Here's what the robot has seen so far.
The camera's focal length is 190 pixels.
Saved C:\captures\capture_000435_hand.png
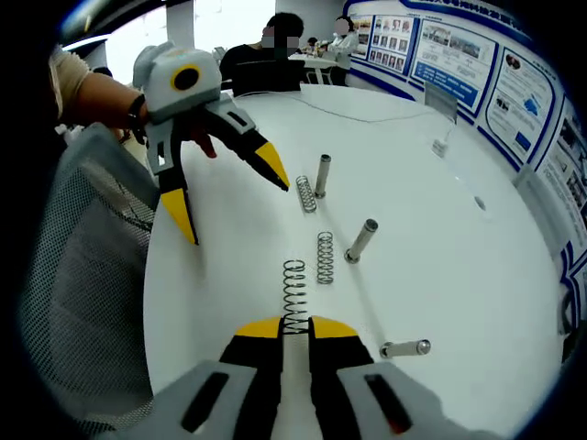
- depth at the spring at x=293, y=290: 171 mm
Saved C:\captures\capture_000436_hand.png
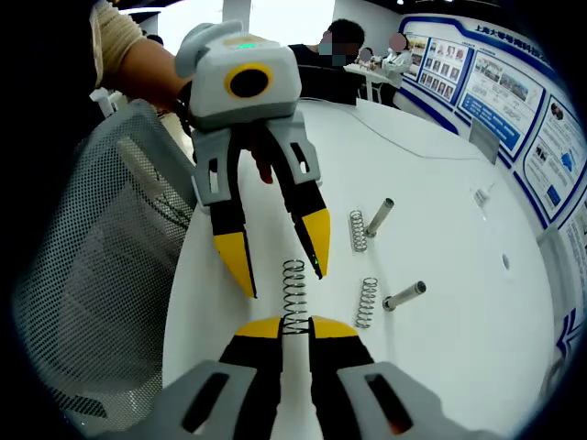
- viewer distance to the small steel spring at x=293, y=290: 181 mm
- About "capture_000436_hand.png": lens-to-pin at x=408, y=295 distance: 142 mm
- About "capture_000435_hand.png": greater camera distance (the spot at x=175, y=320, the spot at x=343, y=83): the spot at x=343, y=83
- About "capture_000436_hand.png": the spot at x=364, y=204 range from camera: 258 mm
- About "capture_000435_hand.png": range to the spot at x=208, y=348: 131 mm
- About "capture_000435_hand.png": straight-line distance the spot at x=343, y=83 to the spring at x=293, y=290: 2757 mm
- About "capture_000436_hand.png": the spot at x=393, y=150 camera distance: 370 mm
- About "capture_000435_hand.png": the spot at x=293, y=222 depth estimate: 216 mm
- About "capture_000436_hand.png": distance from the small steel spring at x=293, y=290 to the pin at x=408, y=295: 108 mm
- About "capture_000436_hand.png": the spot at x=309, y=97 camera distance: 499 mm
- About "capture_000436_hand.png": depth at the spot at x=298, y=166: 133 mm
